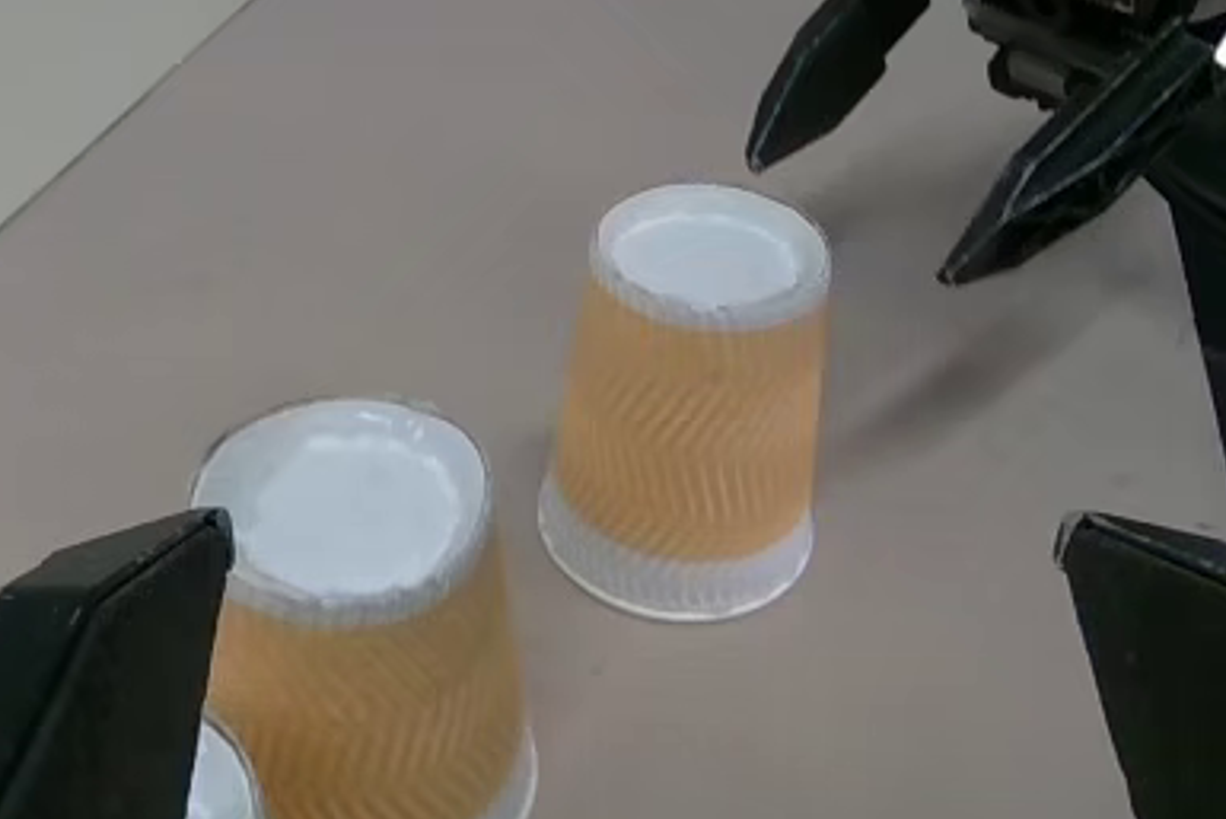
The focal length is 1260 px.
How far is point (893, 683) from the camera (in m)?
0.292
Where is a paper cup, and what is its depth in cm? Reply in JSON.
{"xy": [676, 505], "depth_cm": 28.9}
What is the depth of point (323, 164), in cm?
46.3
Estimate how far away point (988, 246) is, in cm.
29.5
